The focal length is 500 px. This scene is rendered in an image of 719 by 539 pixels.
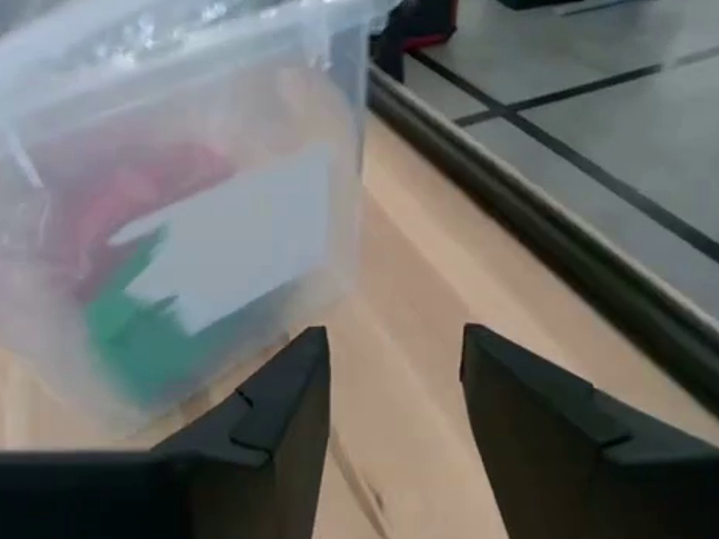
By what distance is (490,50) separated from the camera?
2.52 meters

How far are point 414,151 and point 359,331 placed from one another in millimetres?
176

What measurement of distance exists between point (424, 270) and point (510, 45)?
2645 millimetres

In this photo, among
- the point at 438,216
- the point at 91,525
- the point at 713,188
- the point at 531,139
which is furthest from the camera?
the point at 531,139

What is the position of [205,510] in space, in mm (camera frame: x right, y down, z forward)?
(-12, 19, 38)

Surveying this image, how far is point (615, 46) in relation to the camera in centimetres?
249.5

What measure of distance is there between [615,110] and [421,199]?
2.07 meters

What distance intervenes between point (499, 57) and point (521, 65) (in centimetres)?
13.3

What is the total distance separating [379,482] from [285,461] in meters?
0.15

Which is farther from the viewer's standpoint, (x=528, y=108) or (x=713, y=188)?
(x=528, y=108)

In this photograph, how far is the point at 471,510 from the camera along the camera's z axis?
0.20m

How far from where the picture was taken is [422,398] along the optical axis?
23.2 centimetres

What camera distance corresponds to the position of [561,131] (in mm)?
1942

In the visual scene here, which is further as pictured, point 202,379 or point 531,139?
point 531,139

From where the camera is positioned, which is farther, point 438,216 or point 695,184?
point 695,184

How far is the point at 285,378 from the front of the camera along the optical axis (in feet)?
0.26

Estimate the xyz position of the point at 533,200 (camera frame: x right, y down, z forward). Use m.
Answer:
(0.106, -0.042, 0.308)

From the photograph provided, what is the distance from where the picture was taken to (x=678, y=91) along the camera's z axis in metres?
2.14

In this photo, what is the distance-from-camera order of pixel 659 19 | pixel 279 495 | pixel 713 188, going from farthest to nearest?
1. pixel 659 19
2. pixel 713 188
3. pixel 279 495

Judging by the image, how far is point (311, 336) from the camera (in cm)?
9.7

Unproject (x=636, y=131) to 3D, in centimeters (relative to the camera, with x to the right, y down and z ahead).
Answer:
(105.8, -52.6, 192.8)

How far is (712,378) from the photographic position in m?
0.23

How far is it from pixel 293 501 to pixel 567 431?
0.04m
